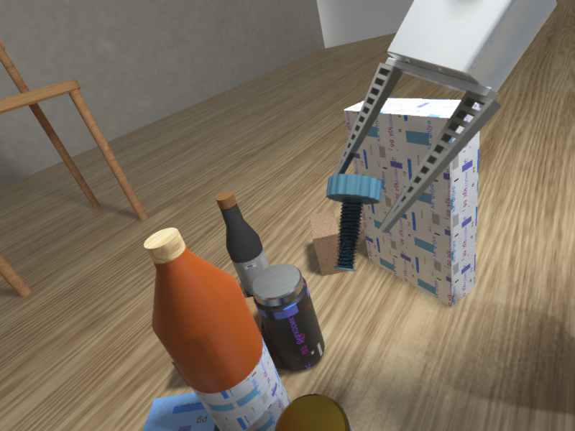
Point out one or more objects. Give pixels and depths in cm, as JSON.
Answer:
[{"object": "bottle", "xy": [213, 337], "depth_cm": 28.9}, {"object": "box", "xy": [325, 241], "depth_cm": 61.3}, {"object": "bolt", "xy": [351, 207], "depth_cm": 28.5}, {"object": "jar", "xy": [288, 316], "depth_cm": 43.0}]

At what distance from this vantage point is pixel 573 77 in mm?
1245

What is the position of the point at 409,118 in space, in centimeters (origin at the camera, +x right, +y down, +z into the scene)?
(15.4, -12.3, 41.6)

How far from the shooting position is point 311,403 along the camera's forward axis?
33.3 cm

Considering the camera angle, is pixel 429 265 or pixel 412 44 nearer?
pixel 412 44

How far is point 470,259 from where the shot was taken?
19.71 inches

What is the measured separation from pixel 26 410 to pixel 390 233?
0.685m

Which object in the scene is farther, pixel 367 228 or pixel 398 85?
pixel 398 85

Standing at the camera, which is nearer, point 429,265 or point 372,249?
point 429,265

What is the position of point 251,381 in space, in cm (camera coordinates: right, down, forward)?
(-3.6, 16.6, 33.0)

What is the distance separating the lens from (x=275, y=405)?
0.369 metres

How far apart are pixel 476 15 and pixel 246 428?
41.4 centimetres

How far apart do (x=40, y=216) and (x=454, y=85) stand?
5.657ft

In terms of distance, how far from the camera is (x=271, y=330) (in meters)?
0.452

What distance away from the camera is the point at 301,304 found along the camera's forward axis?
17.12 inches

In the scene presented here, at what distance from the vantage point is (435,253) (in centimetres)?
49.1

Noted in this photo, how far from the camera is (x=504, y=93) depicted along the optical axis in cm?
129.0

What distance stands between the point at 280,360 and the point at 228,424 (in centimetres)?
15.4
